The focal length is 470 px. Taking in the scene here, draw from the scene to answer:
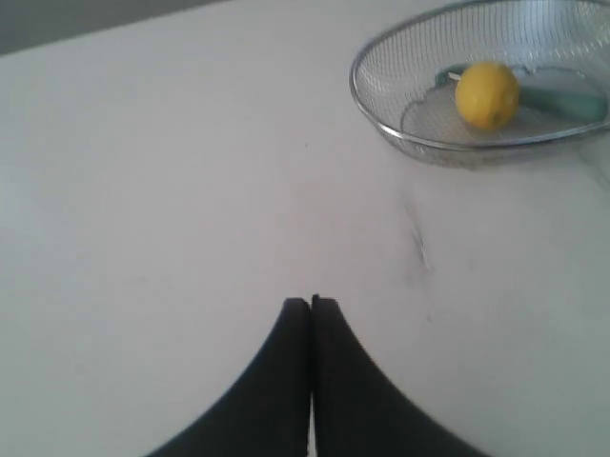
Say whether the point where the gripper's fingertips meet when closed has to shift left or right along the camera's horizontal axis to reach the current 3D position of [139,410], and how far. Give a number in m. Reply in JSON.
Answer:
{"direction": "left", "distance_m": 0.111}

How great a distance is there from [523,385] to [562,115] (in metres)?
0.27

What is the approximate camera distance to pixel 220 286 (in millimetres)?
377

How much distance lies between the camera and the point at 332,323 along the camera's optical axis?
0.10 m

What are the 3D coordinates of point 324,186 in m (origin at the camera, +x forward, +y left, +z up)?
(0.441, -0.020, 0.020)

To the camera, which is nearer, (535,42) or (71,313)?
(71,313)

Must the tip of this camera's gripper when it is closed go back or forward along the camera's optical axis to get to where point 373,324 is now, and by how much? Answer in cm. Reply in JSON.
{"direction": "forward", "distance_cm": 22.3}

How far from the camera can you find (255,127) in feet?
1.67

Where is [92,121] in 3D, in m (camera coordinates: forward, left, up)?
(0.543, 0.242, 0.099)

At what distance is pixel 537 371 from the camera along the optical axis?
309 mm

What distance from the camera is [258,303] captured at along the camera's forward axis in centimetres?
36.3

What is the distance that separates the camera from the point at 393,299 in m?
0.35

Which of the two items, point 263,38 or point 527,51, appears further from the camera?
point 263,38

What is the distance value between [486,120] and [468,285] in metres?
0.16

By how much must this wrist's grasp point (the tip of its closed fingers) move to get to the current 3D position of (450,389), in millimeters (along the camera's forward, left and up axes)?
(187, -93, -87)

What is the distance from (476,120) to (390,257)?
161 millimetres

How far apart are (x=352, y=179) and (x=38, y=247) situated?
0.29 m

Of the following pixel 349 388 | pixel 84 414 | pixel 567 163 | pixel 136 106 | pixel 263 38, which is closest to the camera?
pixel 349 388

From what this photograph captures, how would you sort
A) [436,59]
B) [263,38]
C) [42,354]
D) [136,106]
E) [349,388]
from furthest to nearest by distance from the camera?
[263,38]
[136,106]
[436,59]
[42,354]
[349,388]

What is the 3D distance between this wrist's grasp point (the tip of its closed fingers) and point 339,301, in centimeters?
24.3

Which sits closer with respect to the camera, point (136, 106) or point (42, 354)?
point (42, 354)

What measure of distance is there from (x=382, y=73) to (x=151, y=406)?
361 millimetres

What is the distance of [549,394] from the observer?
0.979 feet

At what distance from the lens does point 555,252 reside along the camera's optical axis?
1.201 feet

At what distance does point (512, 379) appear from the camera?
1.008ft

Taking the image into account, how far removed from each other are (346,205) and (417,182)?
71mm

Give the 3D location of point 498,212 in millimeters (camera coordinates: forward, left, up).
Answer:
(398, -164, -5)
